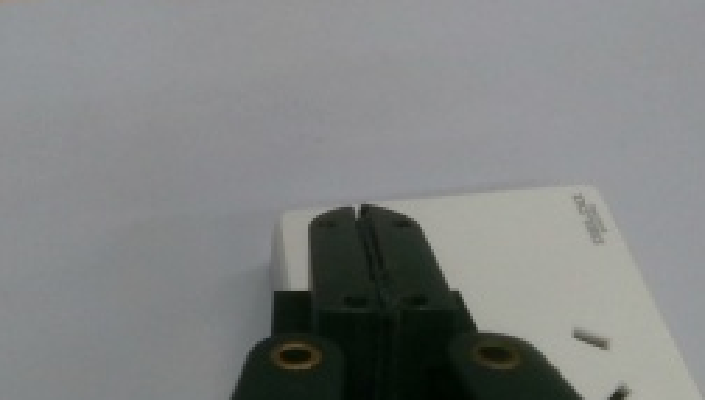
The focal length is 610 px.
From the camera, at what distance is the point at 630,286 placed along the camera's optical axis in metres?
0.149

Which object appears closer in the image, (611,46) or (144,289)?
(144,289)

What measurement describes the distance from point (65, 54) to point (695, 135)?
8.51 inches

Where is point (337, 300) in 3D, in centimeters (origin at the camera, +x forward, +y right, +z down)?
(8.0, -0.2, 1.3)

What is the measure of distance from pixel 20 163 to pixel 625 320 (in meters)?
0.169

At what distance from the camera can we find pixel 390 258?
9.0 cm

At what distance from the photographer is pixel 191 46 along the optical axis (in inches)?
8.31

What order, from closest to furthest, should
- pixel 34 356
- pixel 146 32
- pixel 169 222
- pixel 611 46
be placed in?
pixel 34 356, pixel 169 222, pixel 146 32, pixel 611 46

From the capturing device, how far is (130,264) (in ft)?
0.528

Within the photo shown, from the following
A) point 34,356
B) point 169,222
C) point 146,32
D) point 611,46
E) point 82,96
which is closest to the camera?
point 34,356

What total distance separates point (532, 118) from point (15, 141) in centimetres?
16.8

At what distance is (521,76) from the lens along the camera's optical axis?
223 millimetres

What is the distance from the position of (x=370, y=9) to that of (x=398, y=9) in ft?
0.036

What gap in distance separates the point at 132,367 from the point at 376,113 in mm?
111

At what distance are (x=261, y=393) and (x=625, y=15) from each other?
0.238 m

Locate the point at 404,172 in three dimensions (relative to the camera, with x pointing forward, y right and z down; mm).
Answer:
(192, 16, -9)

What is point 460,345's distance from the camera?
0.250 ft

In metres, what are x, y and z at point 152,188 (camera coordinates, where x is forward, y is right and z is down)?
(0.176, -0.059, -0.003)

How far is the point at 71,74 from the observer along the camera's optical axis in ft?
0.645

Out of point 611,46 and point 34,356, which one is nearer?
point 34,356

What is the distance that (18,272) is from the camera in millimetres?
155

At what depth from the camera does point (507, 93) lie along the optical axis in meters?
0.218

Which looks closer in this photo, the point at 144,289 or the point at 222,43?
the point at 144,289
